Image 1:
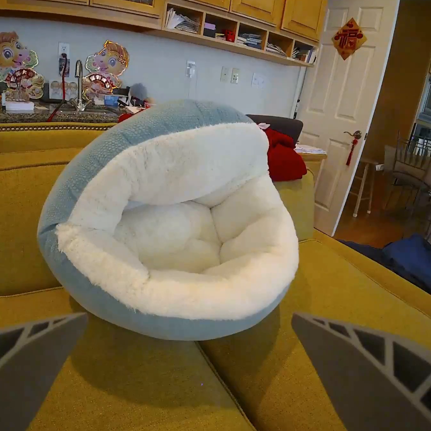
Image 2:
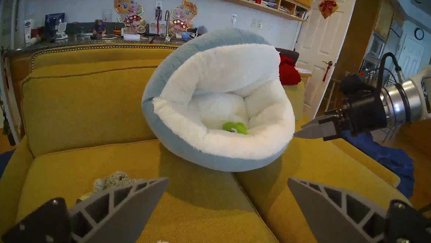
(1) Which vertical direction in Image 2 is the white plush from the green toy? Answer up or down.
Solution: up
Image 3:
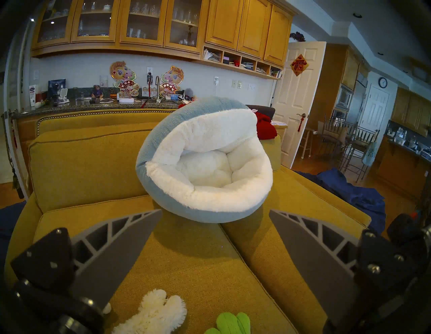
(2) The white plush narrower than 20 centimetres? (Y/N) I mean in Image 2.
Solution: N.
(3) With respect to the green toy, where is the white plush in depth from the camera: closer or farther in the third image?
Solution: farther
